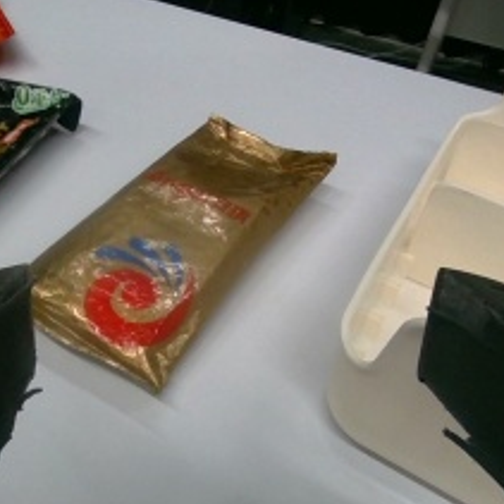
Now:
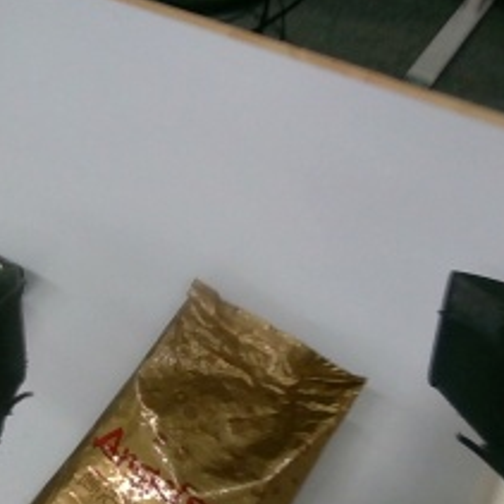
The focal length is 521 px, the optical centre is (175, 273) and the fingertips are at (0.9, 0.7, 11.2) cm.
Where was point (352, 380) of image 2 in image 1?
[326, 159]
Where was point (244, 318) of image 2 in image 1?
[246, 136]
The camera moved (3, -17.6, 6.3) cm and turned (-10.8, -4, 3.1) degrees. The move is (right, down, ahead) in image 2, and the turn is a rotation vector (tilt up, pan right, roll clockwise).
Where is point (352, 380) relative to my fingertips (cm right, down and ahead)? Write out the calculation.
In image 1: (326, 159)
Lens distortion: small
With the camera's turn undone = (326, 159) rotated by (10.8, 4, -3.1) degrees = (368, 36)
Parallax in y = 36 - 380 = -344 px
Pixels from centre = 36 - 273 = -237 px
Depth = (focal length * move down - pixels from centre * move ahead) / parallax = (521 * (-17.6) - (-237) * 6.3) / (-344) = (-9169.6 - (-1493.1)) / (-344) = -7676.5 / (-344) = 22.3 cm
Right of the camera = (x - centre x) * depth / focal length = (352 - 175) * 22.3 / 521 = 7.6 cm
Down from the camera = (y - centre y) * depth / focal length = (380 - 273) * 22.3 / 521 = 4.6 cm
Offset = (right, down, depth) - fingertips = (7.6, 4.6, 22.3) - (0.9, 0.7, 11.2) = (6.7, 3.9, 11.1) cm
Between the fingers? no
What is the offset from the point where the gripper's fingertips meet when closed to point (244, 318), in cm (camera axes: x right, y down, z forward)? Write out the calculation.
In image 1: (246, 136)
Lens distortion: small
With the camera's turn undone = (246, 136) rotated by (10.8, 4, -3.1) degrees = (279, 17)
Parallax in y = 17 - 318 = -301 px
Pixels from centre = 17 - 273 = -256 px
Depth = (focal length * move down - pixels from centre * move ahead) / parallax = (521 * (-17.6) - (-256) * 6.3) / (-301) = (-9169.6 - (-1612.8)) / (-301) = -7556.8 / (-301) = 25.1 cm
Right of the camera = (x - centre x) * depth / focal length = (244 - 175) * 25.1 / 521 = 3.3 cm
Down from the camera = (y - centre y) * depth / focal length = (318 - 273) * 25.1 / 521 = 2.2 cm
Offset = (right, down, depth) - fingertips = (3.3, 2.2, 25.1) - (0.9, 0.7, 11.2) = (2.4, 1.5, 13.9) cm
Between the fingers? no
